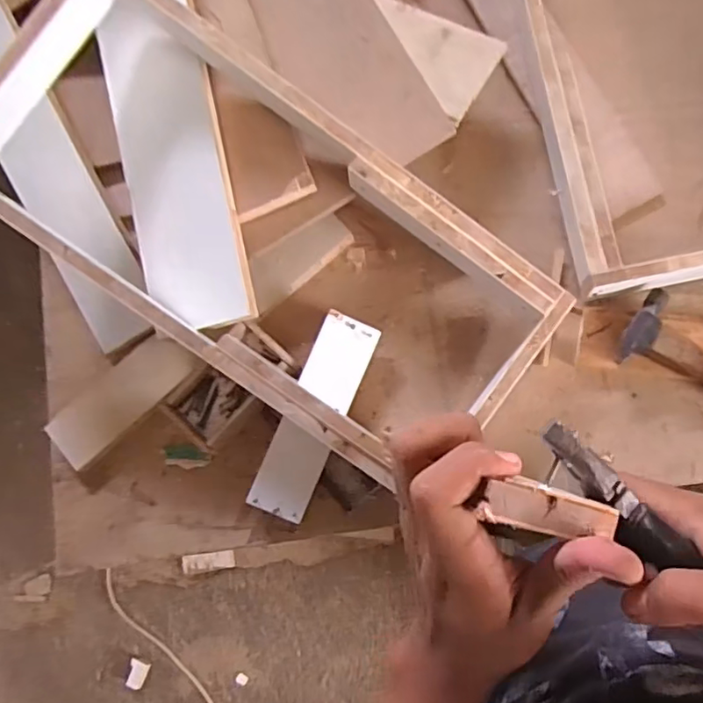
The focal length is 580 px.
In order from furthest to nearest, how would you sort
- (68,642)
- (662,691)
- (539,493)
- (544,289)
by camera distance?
(68,642) → (544,289) → (662,691) → (539,493)

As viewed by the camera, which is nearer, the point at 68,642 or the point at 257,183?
the point at 257,183

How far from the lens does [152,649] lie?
4.416ft

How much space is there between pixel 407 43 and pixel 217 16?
216 mm

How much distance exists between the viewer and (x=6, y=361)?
1.54 meters

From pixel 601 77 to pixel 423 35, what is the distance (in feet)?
0.75

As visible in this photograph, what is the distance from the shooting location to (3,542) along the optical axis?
143.7cm

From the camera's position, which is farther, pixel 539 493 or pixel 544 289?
pixel 544 289

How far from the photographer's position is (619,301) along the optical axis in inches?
25.07

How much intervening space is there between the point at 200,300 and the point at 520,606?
1.853 feet

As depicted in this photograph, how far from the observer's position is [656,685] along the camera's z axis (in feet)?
0.95

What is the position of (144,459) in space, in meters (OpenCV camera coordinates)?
(-0.238, 0.131, 0.700)

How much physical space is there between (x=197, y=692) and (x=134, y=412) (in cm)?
92.6

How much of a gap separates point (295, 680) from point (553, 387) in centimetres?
103.4

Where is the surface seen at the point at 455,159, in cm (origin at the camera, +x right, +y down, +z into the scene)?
(13.2, -23.0, 72.9)

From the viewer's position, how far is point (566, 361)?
65.7 cm

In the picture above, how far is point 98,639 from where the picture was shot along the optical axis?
4.501 ft

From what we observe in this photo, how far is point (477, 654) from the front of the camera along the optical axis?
26.2 centimetres

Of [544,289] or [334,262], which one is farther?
[334,262]

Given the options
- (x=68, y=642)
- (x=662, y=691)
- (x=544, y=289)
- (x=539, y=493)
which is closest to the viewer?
(x=539, y=493)

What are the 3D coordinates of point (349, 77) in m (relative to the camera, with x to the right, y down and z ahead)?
(0.004, -0.296, 0.683)

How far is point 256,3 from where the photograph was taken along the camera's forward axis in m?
0.73

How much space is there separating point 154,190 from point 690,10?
0.67m
